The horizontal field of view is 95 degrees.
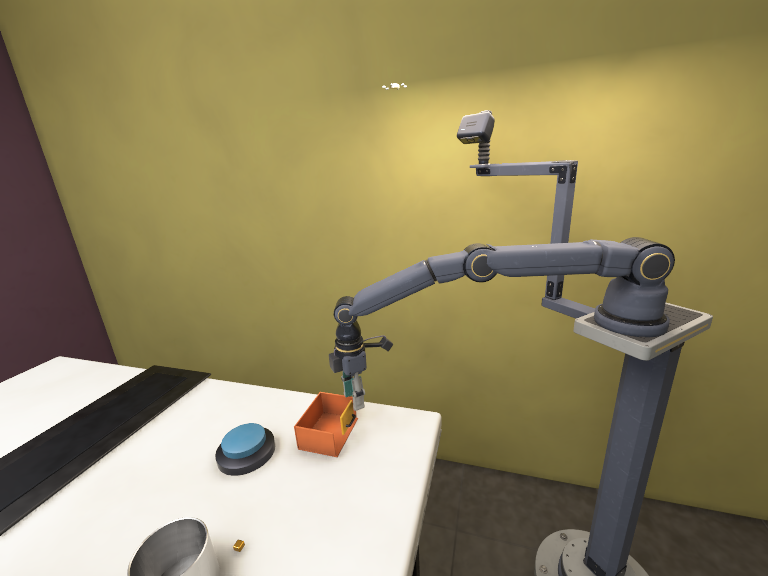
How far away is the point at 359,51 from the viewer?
1.18 meters

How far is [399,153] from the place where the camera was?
4.126 ft

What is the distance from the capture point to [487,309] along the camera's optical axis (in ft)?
4.45

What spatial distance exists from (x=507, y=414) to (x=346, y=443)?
3.029 feet

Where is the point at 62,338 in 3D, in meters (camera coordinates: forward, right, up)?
(1.863, -1.701, -0.267)

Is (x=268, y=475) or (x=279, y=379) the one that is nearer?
(x=268, y=475)

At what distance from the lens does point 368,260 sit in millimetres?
1433

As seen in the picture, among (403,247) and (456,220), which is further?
(403,247)

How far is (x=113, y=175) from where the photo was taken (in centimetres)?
166.8

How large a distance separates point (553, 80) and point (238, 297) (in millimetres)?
1524

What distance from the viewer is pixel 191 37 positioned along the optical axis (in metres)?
1.33

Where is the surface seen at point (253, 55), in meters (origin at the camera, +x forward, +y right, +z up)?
(1.291, -0.478, 0.852)

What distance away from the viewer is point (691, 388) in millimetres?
1238

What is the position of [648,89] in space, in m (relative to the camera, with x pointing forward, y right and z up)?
(1.002, 0.752, 0.565)

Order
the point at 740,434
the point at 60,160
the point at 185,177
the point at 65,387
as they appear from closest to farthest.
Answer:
the point at 65,387 < the point at 740,434 < the point at 185,177 < the point at 60,160

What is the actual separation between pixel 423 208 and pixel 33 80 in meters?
1.90

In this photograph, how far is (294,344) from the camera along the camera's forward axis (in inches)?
66.72

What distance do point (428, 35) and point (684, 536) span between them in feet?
6.44

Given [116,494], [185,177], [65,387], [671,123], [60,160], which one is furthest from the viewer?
[60,160]

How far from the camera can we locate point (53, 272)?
1811mm

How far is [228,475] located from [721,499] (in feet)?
5.80

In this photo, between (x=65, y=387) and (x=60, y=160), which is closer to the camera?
(x=65, y=387)

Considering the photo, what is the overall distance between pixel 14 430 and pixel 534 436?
1716 mm
